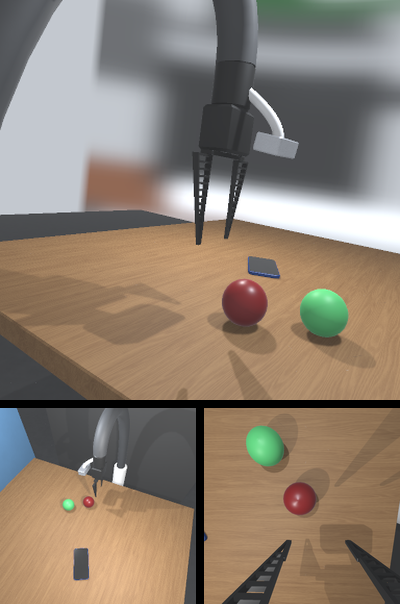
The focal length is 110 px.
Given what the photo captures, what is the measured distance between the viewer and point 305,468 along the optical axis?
0.773 feet

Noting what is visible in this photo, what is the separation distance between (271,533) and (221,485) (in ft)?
0.540

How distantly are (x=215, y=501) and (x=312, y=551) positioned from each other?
0.267 meters

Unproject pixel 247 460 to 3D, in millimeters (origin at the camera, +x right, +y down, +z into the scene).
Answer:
(-122, -102, 243)

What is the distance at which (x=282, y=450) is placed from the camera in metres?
0.199

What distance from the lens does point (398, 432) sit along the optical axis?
209 millimetres

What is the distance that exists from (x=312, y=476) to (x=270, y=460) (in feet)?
0.302

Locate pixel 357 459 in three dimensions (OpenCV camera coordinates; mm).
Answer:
(122, -101, 224)

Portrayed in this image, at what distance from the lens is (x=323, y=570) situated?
0.898 feet

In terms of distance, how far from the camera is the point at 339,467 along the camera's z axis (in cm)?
22.9

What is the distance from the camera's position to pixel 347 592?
27.9 centimetres

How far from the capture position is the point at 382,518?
0.240m

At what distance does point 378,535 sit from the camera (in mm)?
247

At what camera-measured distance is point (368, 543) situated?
25.2 centimetres

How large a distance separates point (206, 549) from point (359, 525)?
1.302 feet

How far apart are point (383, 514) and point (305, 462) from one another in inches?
8.50

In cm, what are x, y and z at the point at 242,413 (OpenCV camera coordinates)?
(-12.4, -19.6, 22.8)
